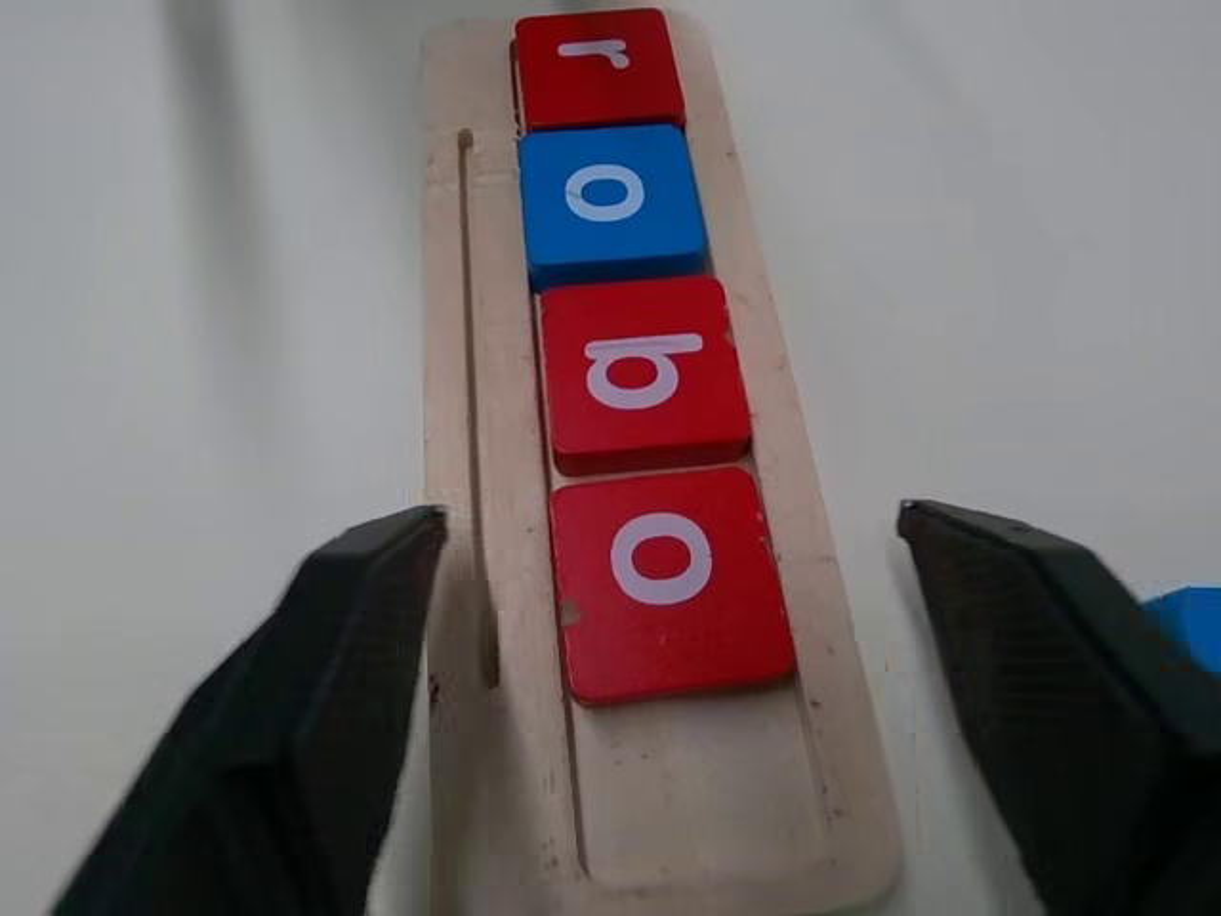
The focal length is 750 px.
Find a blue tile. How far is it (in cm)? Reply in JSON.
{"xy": [607, 191], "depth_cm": 12.6}
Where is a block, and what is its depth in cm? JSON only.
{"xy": [668, 582], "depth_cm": 9.9}
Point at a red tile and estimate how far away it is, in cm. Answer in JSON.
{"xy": [645, 392], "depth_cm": 11.0}
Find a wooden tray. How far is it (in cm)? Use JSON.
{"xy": [739, 802], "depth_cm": 9.2}
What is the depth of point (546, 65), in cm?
14.0
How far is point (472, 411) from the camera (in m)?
0.116
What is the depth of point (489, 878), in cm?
8.8
